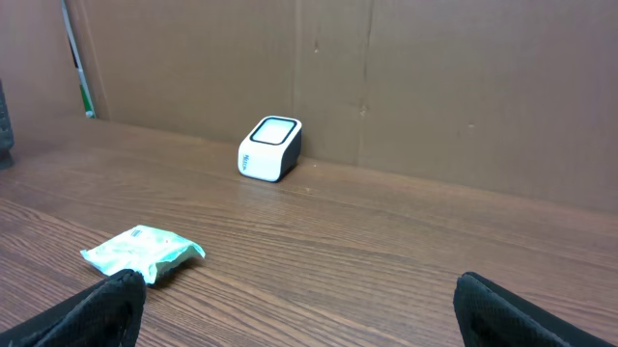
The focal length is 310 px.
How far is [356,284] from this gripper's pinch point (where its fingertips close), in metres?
0.275

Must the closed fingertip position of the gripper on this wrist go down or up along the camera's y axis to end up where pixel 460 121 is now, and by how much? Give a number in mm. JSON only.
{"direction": "up", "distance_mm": 122}

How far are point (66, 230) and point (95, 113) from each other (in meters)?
0.691

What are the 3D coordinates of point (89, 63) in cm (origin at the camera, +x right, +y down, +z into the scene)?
(-62.4, -31.5, 89.3)

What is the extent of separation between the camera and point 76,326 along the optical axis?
0.228 ft

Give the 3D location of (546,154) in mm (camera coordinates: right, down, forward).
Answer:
(391, -29, 506)

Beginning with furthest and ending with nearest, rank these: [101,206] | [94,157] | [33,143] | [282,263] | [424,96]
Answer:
[33,143] → [94,157] → [424,96] → [101,206] → [282,263]

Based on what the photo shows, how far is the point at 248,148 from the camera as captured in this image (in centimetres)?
56.6

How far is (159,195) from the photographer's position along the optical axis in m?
0.516

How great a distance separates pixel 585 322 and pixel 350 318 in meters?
0.235

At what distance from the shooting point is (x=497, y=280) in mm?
359

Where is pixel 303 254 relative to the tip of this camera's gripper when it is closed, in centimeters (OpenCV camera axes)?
(-0.3, 6.9, 29.7)

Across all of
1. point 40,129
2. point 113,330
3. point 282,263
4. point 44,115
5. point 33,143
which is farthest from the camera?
point 44,115

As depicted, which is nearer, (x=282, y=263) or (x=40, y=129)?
(x=282, y=263)

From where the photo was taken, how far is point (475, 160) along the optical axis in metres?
0.554

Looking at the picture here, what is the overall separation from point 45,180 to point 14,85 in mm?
526

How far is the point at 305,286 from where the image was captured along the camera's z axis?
13.49 inches

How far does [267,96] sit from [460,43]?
0.379m

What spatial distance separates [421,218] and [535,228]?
0.537 feet

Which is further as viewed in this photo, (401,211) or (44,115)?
(44,115)

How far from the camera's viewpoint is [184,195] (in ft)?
1.700

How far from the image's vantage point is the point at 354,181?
58.2cm

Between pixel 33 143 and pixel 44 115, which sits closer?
pixel 33 143

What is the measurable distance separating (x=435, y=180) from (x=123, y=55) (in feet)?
2.733

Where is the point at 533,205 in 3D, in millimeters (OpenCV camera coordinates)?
(379, 56, 518)

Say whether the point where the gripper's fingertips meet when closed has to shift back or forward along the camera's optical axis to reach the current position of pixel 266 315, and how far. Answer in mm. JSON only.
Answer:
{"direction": "forward", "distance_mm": 212}

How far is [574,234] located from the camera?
446mm
